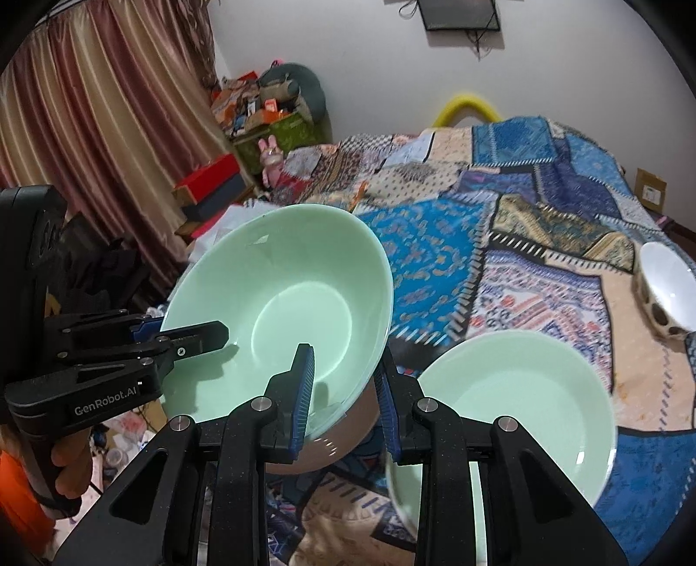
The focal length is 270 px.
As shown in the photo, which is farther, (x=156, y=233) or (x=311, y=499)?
(x=156, y=233)

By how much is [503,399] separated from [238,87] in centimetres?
217.3

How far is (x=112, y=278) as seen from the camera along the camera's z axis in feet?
2.973

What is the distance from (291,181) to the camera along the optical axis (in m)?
0.969

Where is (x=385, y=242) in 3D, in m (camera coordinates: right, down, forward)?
(0.063, -0.066, 0.369)

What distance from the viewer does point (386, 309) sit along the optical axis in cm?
10.5

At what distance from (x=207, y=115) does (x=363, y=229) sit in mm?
1836

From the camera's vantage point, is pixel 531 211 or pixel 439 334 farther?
pixel 531 211

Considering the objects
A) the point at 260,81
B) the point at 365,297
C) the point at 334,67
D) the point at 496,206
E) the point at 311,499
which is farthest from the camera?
the point at 260,81

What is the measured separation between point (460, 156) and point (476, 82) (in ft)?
2.913

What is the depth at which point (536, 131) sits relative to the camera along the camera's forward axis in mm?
495

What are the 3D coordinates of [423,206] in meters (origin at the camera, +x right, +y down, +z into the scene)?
(0.129, -0.129, 0.392)

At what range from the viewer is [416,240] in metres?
0.356

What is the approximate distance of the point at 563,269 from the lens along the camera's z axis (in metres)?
0.242

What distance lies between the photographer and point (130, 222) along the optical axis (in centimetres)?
116.9

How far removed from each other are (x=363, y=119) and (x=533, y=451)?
1.825m

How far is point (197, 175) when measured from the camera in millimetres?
871

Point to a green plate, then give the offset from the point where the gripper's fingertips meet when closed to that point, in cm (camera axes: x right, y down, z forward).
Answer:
[522, 405], offset (14.6, 5.7, 3.6)
